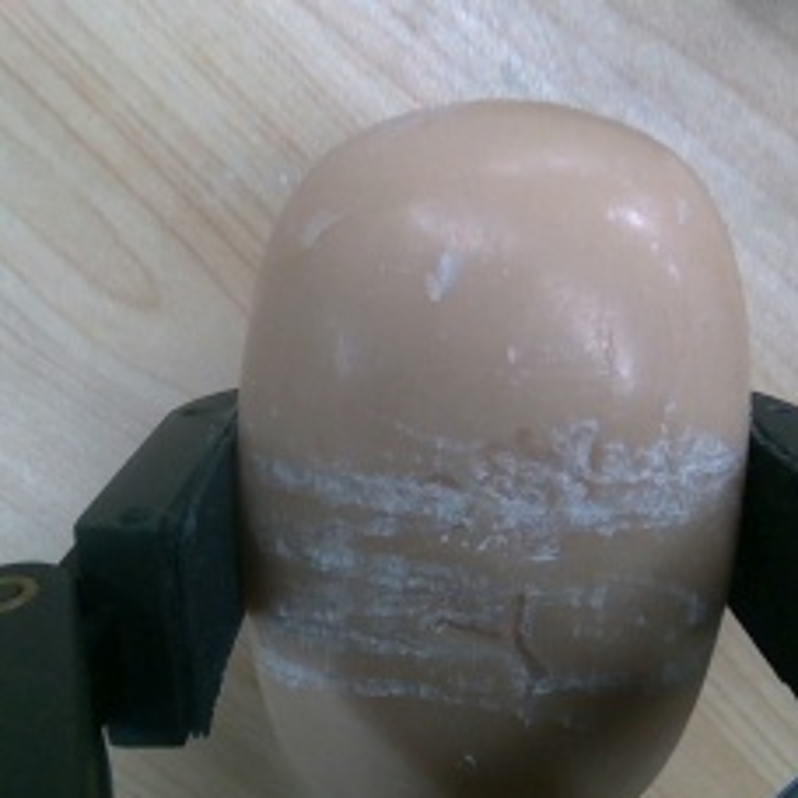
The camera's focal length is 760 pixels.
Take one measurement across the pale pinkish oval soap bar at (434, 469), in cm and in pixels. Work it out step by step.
True size ~ 5.4 cm
Opposite edges: (239, 469), (740, 469)
Size in the image = 740 - 239 = 501 px
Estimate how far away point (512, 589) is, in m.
0.08
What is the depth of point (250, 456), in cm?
8.3
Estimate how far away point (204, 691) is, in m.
0.07
